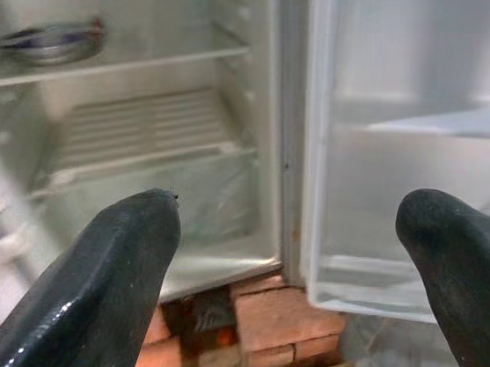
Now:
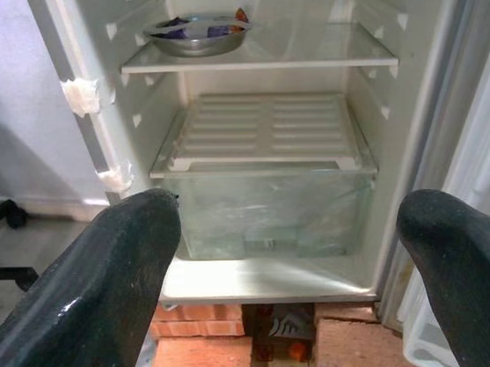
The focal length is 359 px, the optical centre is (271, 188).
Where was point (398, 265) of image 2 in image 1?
[289, 227]
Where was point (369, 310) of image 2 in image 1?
[279, 277]
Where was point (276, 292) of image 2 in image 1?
[190, 283]
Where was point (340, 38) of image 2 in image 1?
[199, 35]
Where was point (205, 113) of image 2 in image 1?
[81, 125]
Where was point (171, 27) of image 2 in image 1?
[24, 37]
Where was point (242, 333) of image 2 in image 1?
[167, 334]
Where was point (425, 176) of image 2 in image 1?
[289, 142]
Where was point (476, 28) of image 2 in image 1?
[296, 11]
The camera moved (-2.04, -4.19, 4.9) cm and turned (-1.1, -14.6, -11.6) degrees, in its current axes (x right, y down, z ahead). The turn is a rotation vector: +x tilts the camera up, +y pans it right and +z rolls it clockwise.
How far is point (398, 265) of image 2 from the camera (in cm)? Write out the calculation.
In image 1: (289, 227)
Lens distortion: small
Without the rotation = (289, 227) rotated by (1.1, 14.6, 11.6) degrees = (375, 234)
Parallax in y = 234 - 265 = -31 px
Pixels from centre = 234 - 188 = 46 px
Depth = (focal length · move down - pixels from centre · move ahead) / parallax = (359 · (-4.19) - 46 · 4.9) / (-31) = (-1504.21 - 225.4) / (-31) = -1729.61 / (-31) = 55.8 cm
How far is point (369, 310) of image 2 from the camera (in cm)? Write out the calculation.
In image 1: (279, 277)
Lens distortion: small
Without the rotation = (279, 277) rotated by (1.1, 14.6, 11.6) degrees = (354, 282)
Parallax in y = 282 - 310 = -28 px
Pixels from centre = 282 - 188 = 94 px
Depth = (focal length · move down - pixels from centre · move ahead) / parallax = (359 · (-4.19) - 94 · 4.9) / (-28) = (-1504.21 - 460.6) / (-28) = -1964.81 / (-28) = 70.2 cm
